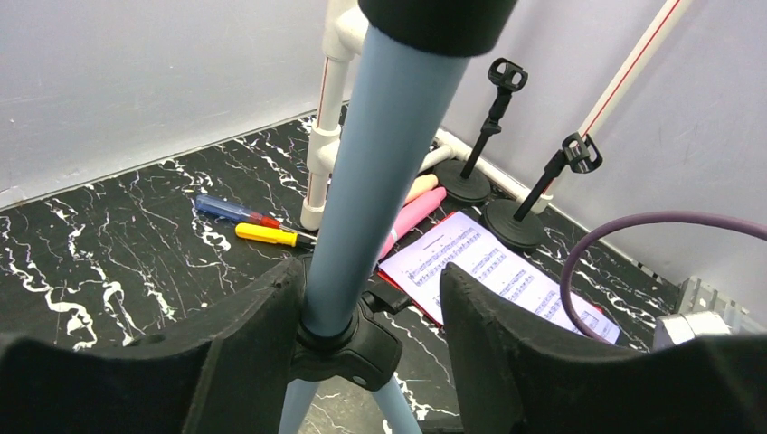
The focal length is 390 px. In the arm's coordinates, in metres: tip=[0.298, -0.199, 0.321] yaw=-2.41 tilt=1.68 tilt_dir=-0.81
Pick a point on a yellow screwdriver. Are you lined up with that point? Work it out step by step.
Yellow screwdriver: pixel (249, 231)
Going straight down, the gripper lands: below the picture
Gap right in the picture ≈ -0.100 m
Gap up in the picture ≈ 0.271 m
Picture right, in the arm's axes = (cos(yaw), sin(yaw)) = (cos(-2.41), sin(-2.41)) = (-0.744, -0.668)
Picture up, in the arm's axes = (-sin(yaw), cos(yaw)) = (0.668, -0.744)
Move = gap right × picture right + gap up × picture up = -0.100 × (-0.744, -0.668) + 0.271 × (0.668, -0.744) = (0.255, -0.135) m
New position = tip + move = (0.298, -0.199) + (0.255, -0.135) = (0.553, -0.334) m
Length of the move = √(0.255² + (-0.135)²) = 0.289 m
Lined up (within 0.02 m)? 0.289 ≥ 0.02, so no
